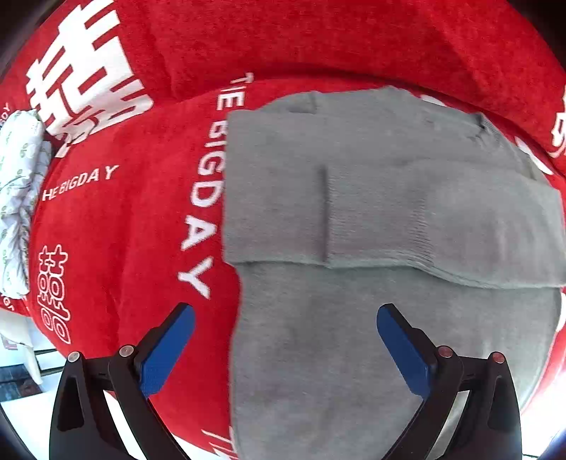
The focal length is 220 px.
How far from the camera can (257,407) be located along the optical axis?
13.9 centimetres

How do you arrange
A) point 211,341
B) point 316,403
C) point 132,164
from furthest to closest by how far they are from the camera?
1. point 132,164
2. point 211,341
3. point 316,403

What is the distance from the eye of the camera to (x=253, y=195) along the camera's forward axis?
17.5cm

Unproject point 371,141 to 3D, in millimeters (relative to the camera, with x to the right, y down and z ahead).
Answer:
(81, -93, 177)

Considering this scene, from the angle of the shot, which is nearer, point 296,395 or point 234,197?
point 296,395

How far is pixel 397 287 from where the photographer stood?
0.476 ft

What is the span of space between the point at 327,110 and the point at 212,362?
0.26m

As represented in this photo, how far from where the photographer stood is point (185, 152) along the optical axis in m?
0.23

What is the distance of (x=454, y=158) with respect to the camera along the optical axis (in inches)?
6.45

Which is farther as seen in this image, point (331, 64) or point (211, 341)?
point (331, 64)

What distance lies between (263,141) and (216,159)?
0.06 meters

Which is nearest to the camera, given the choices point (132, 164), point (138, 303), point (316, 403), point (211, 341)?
point (316, 403)

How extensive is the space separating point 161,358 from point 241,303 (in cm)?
8.8

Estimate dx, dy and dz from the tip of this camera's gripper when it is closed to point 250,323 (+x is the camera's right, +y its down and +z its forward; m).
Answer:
(-0.025, 0.026, 0.020)

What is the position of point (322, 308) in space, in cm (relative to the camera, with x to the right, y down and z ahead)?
(2.7, 4.8, 15.0)

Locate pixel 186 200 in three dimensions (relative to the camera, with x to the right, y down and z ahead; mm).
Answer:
(-100, -41, 202)

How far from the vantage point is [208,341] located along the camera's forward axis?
164 mm

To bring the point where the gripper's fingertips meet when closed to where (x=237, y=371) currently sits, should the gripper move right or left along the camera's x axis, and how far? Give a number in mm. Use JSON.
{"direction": "left", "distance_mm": 37}

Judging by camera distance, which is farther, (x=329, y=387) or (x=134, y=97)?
(x=134, y=97)

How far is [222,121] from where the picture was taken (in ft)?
0.73

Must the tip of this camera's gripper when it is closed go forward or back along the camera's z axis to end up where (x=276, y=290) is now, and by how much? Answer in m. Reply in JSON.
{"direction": "forward", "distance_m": 0.025}

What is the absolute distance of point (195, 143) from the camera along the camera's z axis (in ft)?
0.74

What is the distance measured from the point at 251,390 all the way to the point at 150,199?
0.761 ft

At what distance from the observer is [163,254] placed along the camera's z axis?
0.19 m

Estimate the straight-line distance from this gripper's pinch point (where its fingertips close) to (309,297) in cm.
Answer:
2.9

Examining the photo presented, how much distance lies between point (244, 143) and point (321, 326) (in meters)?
0.17

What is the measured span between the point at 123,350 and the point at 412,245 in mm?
192
